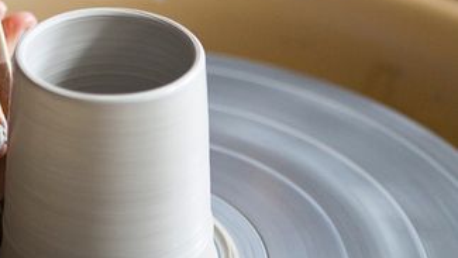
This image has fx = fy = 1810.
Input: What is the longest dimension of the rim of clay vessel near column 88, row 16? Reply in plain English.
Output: The physical length of the rim of clay vessel near column 88, row 16 comes to roughly 7.7cm.
